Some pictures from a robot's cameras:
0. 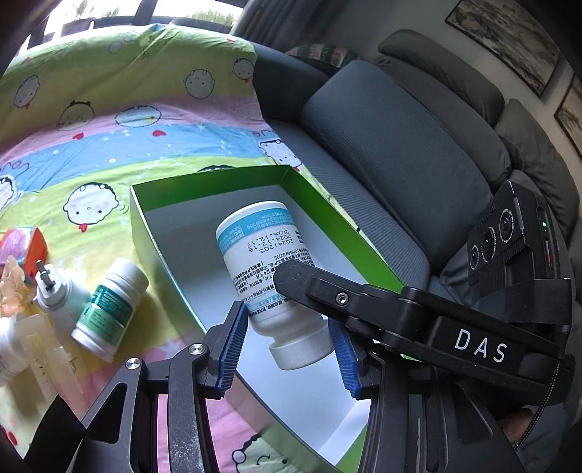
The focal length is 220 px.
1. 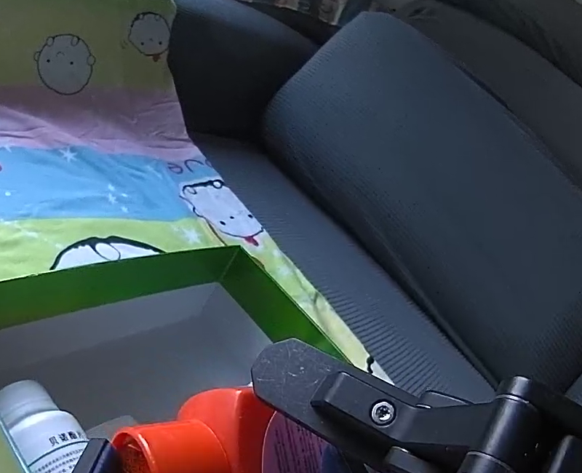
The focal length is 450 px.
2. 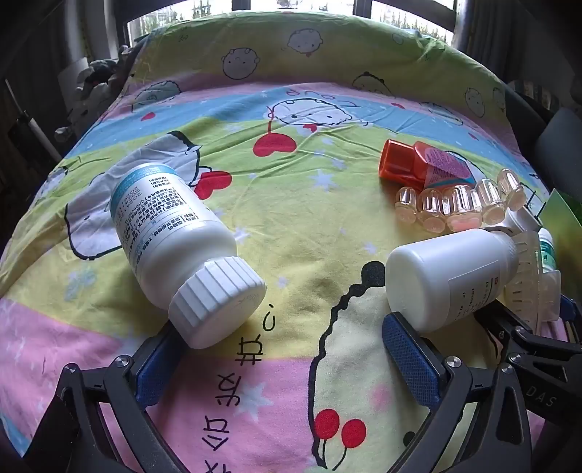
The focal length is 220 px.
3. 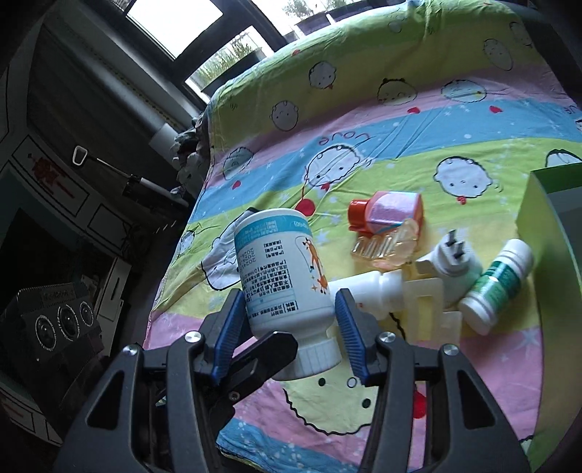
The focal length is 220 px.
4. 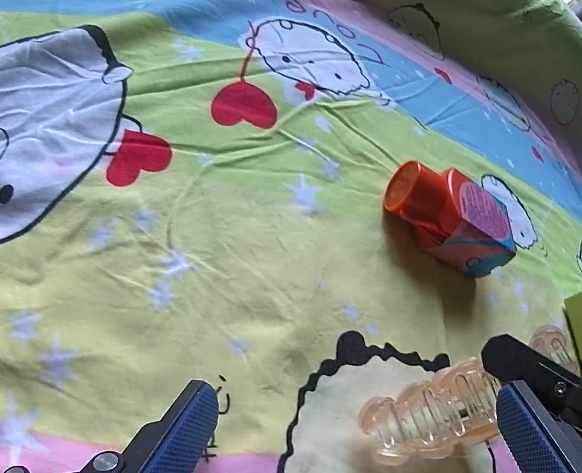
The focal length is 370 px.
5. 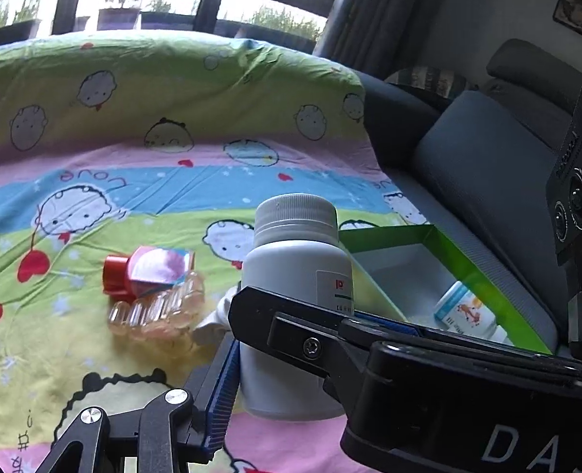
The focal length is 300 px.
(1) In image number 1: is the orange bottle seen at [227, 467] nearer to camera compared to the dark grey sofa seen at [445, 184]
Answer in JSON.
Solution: {"estimate": true}
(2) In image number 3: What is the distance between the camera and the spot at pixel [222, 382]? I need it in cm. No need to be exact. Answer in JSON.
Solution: {"estimate_cm": 8}
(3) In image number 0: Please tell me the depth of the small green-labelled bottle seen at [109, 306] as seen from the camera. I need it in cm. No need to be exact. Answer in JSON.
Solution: {"estimate_cm": 12}
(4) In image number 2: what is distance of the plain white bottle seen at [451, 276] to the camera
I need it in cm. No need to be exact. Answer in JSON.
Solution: {"estimate_cm": 7}
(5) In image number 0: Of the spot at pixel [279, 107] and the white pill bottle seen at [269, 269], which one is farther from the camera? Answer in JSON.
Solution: {"estimate": "spot at pixel [279, 107]"}
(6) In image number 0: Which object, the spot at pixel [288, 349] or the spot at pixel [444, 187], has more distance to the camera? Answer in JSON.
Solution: {"estimate": "spot at pixel [444, 187]"}
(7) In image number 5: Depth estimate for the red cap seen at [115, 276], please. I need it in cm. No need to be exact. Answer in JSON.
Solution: {"estimate_cm": 22}
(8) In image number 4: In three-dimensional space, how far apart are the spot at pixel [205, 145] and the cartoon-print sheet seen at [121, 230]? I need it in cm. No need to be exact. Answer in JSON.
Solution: {"estimate_cm": 6}
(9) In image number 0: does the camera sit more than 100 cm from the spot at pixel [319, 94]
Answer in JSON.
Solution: {"estimate": false}
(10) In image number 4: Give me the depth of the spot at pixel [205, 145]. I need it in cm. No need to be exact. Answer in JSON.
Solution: {"estimate_cm": 19}
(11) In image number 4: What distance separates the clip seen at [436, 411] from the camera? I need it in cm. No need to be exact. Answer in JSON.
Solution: {"estimate_cm": 12}
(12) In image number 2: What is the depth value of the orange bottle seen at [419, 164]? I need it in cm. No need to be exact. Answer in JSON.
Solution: {"estimate_cm": 14}
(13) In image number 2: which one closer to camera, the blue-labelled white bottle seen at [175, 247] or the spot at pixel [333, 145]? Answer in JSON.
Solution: {"estimate": "blue-labelled white bottle seen at [175, 247]"}
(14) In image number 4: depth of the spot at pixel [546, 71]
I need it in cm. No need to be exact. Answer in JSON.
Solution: {"estimate_cm": 46}
